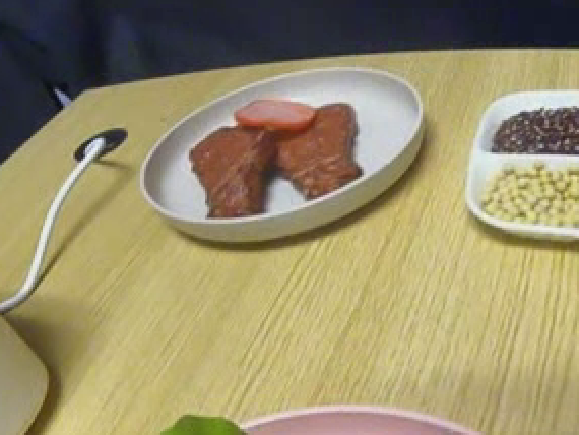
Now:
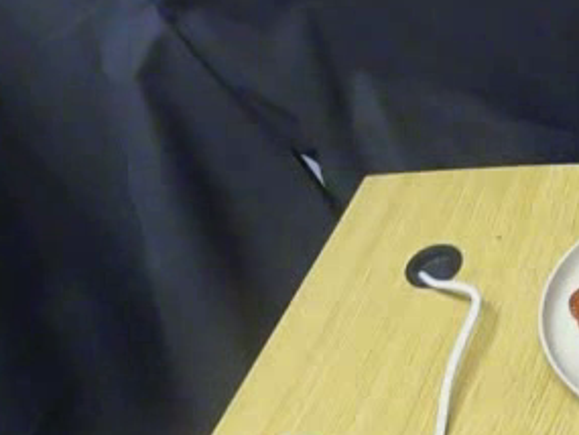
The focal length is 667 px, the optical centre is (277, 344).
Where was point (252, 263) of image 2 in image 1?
out of view
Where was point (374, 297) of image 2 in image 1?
[41, 173]
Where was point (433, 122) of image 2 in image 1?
[166, 54]
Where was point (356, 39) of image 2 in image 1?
out of view
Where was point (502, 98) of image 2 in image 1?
[223, 24]
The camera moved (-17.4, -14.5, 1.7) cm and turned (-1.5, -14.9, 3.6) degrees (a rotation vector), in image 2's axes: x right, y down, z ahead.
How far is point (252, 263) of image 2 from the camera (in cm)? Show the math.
In image 1: out of view, so can't triangulate
Depth by eye ≈ 104.5 cm
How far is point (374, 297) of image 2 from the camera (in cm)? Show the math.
In image 1: (41, 173)
Lens distortion: too large to triangulate
Depth by eye ≈ 62.8 cm
